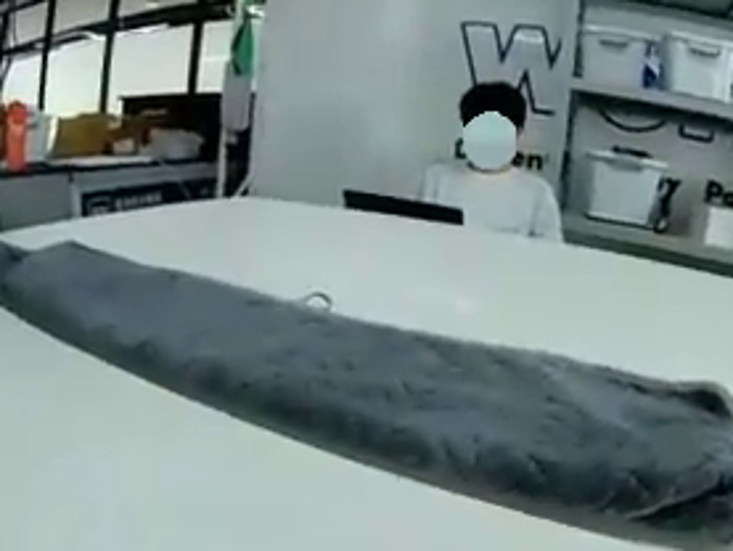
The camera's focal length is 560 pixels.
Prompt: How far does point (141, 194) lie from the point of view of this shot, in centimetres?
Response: The depth is 247.0 centimetres.

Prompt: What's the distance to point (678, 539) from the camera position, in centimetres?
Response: The camera is 21.1 centimetres from point (678, 539).

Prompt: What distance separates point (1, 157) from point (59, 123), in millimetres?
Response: Around 678 millimetres.

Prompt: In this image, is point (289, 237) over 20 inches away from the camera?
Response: yes

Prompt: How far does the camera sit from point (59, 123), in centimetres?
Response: 271.3 centimetres or so.

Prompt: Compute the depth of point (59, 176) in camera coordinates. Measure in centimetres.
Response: It's 205.0 centimetres away.

